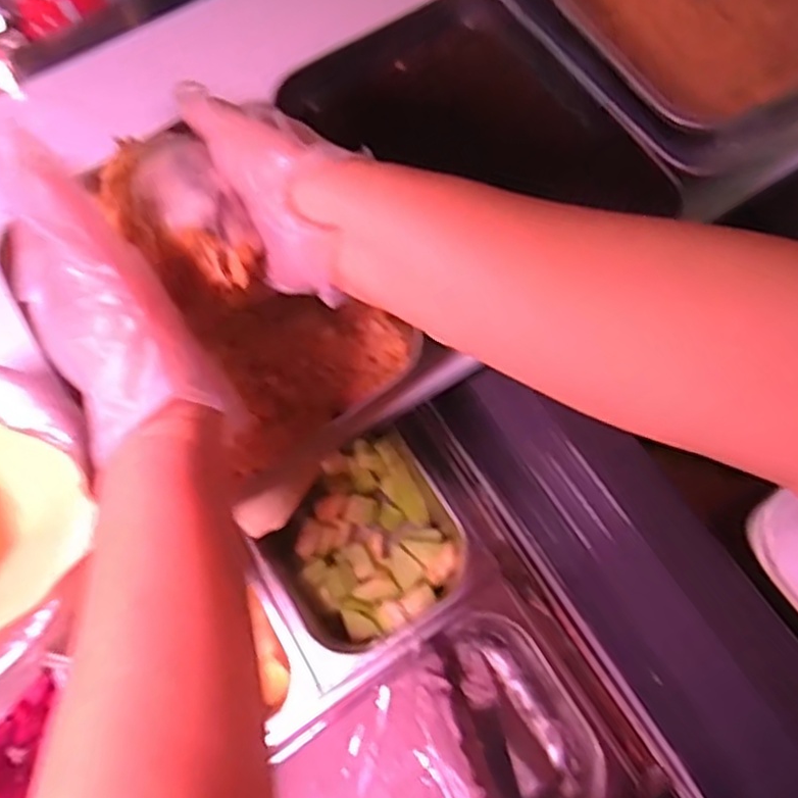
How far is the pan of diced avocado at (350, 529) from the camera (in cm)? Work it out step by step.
Opposite edges: (323, 465), (419, 617)
Real size ≈ 15.7 cm
Apparent size = √((419 − 323)² + (617 − 465)²) = 180 px
Focal length ≈ 750 px
Distance = focal length × real size / apparent size = 750 × 15.7 / 180 = 65.4 cm
